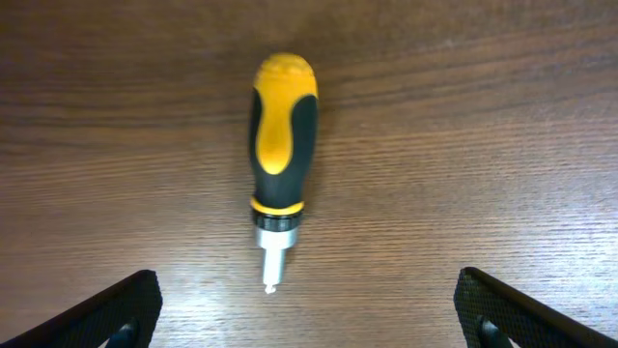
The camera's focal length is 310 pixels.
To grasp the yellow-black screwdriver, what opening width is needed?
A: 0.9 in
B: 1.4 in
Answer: A
